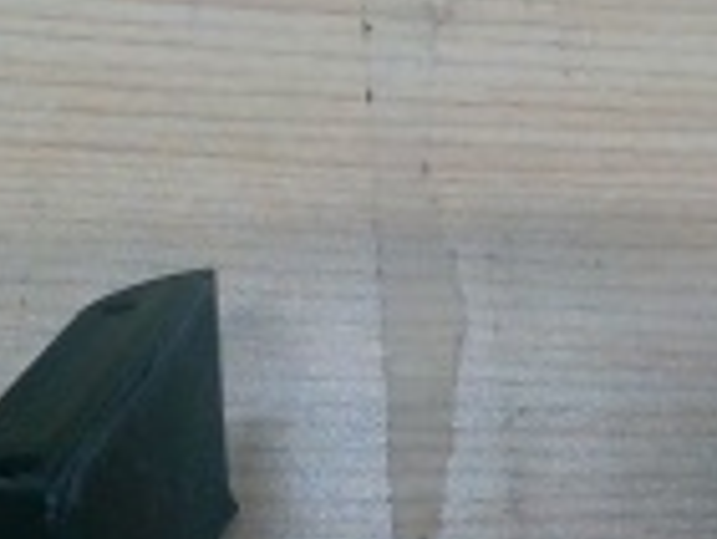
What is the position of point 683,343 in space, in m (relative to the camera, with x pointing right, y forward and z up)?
(0.034, 0.113, -0.008)

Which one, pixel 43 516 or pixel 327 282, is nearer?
pixel 43 516

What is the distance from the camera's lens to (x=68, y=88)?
0.14m

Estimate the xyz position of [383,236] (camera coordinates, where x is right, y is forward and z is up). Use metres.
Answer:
(0.003, 0.122, 0.004)

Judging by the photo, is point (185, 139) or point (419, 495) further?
point (185, 139)

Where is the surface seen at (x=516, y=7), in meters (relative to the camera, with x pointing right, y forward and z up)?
(0.020, 0.137, 0.032)

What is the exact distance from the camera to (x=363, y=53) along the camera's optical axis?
0.444 feet

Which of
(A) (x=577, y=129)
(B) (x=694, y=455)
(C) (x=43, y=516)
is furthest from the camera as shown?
(A) (x=577, y=129)

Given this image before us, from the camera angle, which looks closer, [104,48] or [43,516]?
[43,516]

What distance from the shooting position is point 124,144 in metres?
0.13

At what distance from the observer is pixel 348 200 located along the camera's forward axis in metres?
0.12

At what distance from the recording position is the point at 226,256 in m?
0.12

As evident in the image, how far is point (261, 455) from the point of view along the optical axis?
0.11 meters

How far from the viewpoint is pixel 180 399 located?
8.4 cm

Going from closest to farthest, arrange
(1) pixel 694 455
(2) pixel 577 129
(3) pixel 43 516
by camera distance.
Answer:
(3) pixel 43 516, (1) pixel 694 455, (2) pixel 577 129

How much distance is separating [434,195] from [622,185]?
0.83 inches

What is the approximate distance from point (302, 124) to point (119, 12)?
3.0 cm

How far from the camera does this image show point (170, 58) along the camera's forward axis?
137mm

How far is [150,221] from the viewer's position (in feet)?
0.41

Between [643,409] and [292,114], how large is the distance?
5.3 centimetres

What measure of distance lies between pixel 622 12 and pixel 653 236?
0.03m

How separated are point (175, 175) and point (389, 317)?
0.101 ft
